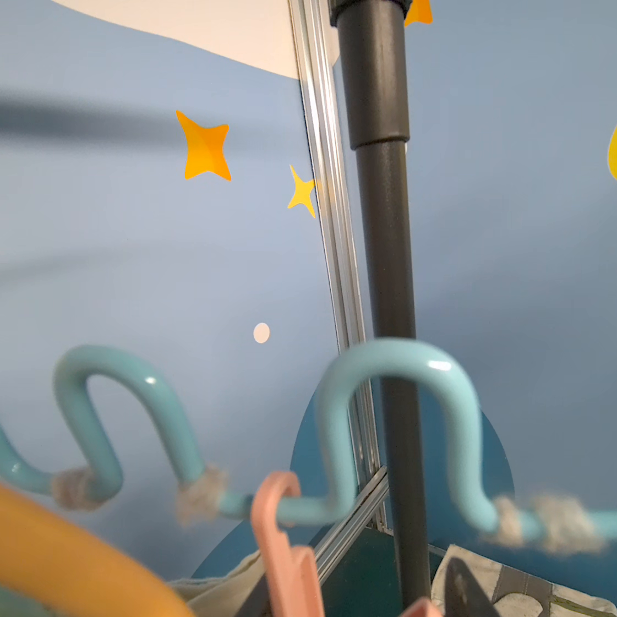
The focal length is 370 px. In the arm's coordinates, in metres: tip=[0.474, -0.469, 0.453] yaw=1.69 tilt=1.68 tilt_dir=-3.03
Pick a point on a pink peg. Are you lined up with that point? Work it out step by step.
Pink peg: pixel (294, 576)
Going straight down, the gripper lands at: (363, 568)
Error right in the picture ≈ -0.015 m
Error up in the picture ≈ -0.008 m
Picture right, in the arm's axes = (cos(yaw), sin(yaw)) = (cos(1.69), sin(1.69)) = (-0.119, 0.993)
Picture up, in the arm's axes = (-sin(yaw), cos(yaw)) = (-0.993, -0.119)
Move = error right × picture right + error up × picture up = -0.015 × (-0.119, 0.993) + (-0.008) × (-0.993, -0.119) = (0.010, -0.014) m
Goal = tip + move = (0.474, -0.469) + (0.010, -0.014) = (0.484, -0.483) m
Distance to move = √(0.010² + (-0.014)²) = 0.017 m
Lined up (within 0.02 m)? 0.017 < 0.02, so yes
